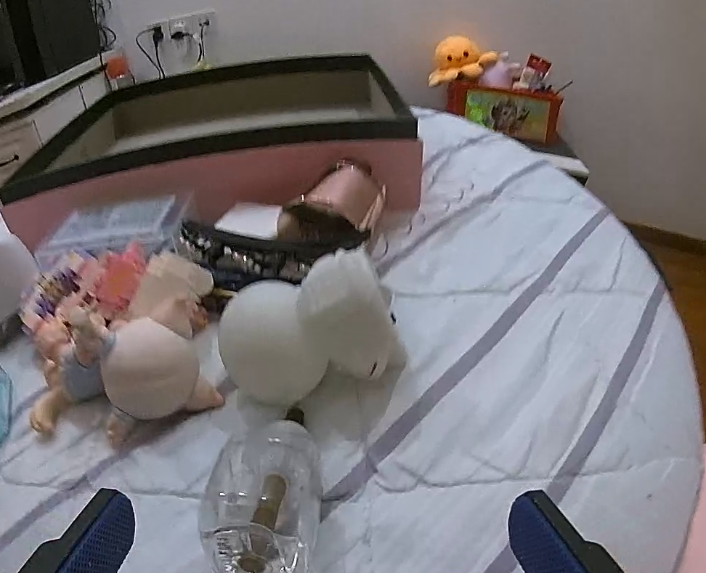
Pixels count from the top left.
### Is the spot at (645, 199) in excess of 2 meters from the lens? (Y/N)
N

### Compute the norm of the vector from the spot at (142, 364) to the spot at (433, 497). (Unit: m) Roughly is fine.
0.11 meters

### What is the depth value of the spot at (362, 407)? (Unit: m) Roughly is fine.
0.16 meters

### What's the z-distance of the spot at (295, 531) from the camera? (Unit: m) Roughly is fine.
0.11 meters

